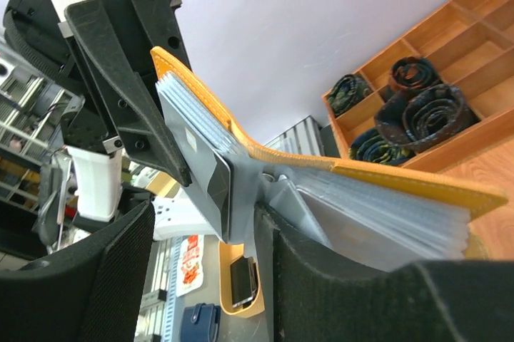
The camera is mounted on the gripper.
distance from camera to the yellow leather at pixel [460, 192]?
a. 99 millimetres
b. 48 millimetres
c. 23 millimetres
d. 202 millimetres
a

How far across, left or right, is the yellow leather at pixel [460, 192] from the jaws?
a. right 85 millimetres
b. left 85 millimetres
a

